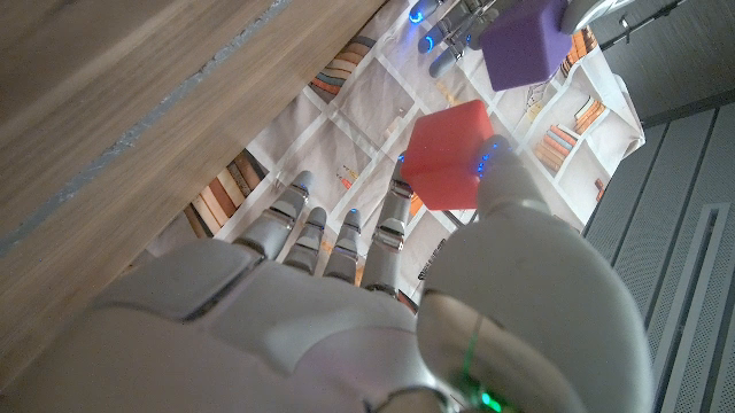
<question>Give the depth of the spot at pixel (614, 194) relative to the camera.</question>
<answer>Maybe 157 cm.</answer>
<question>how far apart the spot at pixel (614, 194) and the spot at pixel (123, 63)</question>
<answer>Just about 216 cm.</answer>
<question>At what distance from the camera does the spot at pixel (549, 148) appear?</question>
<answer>Depth: 74 cm.</answer>
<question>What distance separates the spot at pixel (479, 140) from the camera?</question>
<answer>I'd estimate 12 cm.</answer>
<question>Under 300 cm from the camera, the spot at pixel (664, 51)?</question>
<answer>Yes</answer>
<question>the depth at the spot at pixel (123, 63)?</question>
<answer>Maybe 19 cm.</answer>
